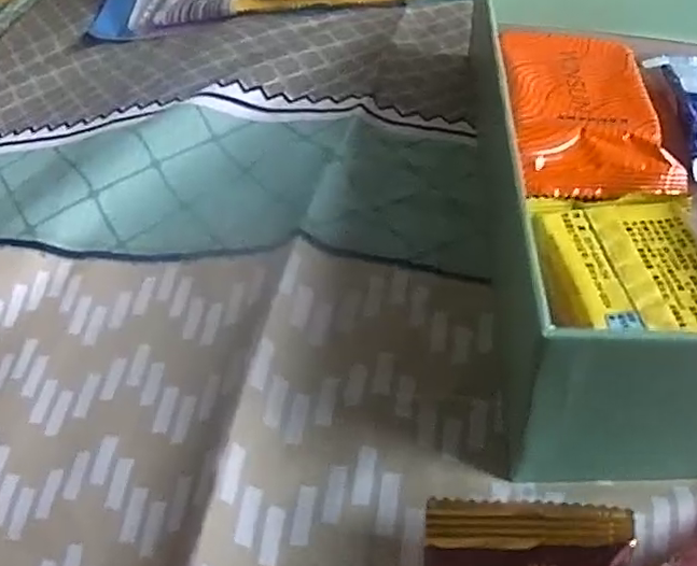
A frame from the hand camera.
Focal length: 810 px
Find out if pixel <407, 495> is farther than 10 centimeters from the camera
yep
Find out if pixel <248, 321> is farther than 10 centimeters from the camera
yep
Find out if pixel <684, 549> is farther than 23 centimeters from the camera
nope
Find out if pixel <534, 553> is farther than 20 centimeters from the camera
nope
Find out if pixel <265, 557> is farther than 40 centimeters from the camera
nope
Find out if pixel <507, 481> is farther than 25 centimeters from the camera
nope
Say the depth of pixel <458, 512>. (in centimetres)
14.7 centimeters
